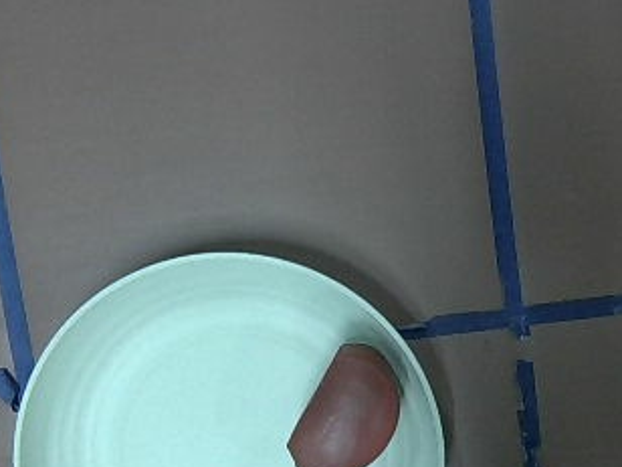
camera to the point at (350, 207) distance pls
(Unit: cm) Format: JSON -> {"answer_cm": 46.1}
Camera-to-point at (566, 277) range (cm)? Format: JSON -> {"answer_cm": 45.1}
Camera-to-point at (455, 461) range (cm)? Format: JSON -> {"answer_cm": 45.9}
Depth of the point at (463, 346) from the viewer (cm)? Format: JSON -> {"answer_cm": 45.7}
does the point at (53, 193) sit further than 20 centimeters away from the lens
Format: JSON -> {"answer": true}
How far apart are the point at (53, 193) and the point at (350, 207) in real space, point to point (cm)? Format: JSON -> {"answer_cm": 14.2}
